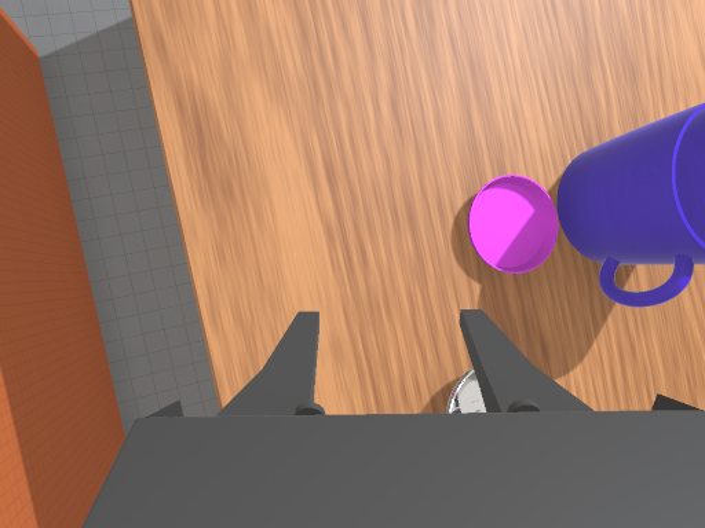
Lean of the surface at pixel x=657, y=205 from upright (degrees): 0
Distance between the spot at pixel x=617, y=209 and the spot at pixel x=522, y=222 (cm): 6.5
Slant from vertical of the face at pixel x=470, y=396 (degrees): 89
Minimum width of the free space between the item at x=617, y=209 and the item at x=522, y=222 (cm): 1.0
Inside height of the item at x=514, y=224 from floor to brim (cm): 1.0
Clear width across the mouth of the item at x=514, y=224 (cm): 6.8
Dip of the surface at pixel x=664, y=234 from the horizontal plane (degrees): 89
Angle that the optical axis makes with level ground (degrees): 76
